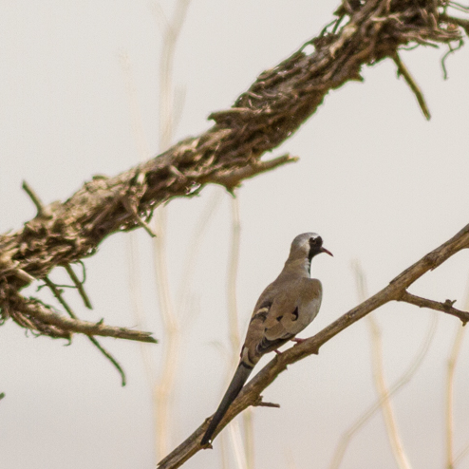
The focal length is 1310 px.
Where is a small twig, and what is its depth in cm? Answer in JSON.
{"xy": [81, 325], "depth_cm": 124.5}
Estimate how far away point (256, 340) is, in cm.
121.0
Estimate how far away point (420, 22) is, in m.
1.203
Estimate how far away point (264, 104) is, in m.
1.219
